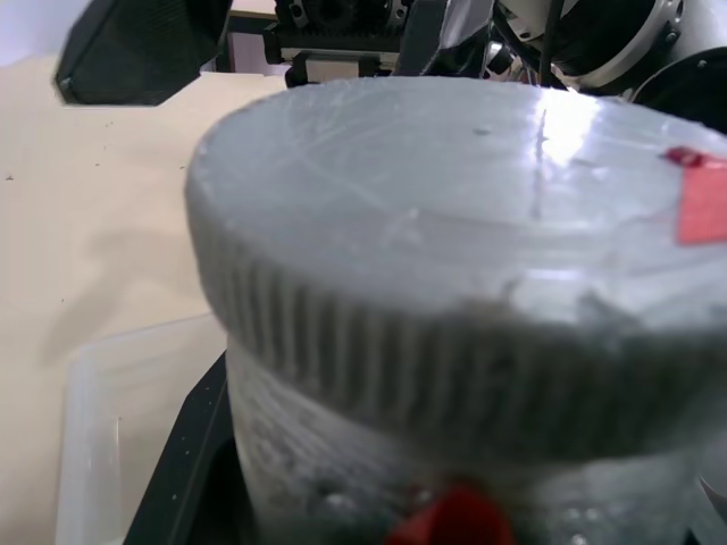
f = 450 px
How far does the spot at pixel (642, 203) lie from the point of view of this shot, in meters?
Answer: 0.070 m
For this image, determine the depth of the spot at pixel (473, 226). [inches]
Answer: 2.6 in
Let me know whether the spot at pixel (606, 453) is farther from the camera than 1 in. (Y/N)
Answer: Y
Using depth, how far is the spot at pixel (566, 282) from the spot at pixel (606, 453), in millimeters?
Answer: 25 mm
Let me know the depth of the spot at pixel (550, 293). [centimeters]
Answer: 5.6 cm
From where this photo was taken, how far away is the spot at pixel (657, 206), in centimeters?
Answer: 6.9 cm
